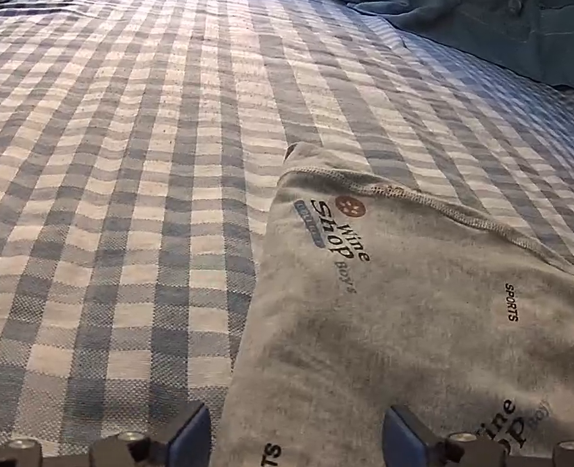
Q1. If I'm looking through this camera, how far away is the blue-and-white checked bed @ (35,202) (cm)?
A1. Around 24.0cm.

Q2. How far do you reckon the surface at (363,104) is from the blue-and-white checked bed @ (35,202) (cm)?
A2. Around 32.2cm.

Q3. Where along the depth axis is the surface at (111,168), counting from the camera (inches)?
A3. Around 11.2in.

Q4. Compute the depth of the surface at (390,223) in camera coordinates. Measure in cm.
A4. Around 25.1cm.

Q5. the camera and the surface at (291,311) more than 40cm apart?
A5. No.

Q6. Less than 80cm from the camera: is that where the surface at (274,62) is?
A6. Yes.

